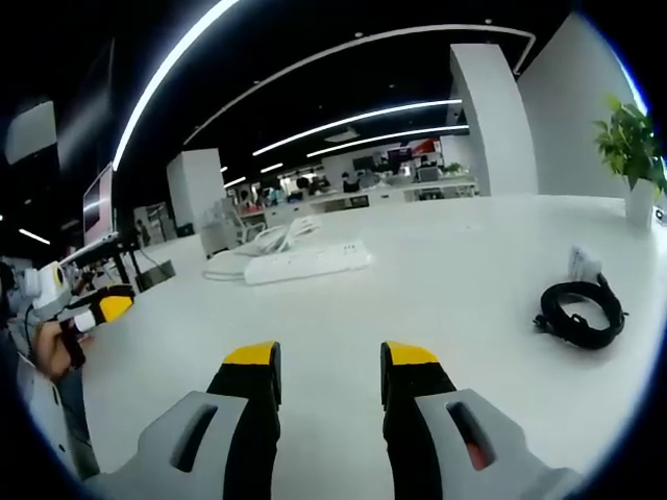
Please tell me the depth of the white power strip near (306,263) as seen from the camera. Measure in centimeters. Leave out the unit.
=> 33.5
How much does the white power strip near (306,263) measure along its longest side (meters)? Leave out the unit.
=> 0.202
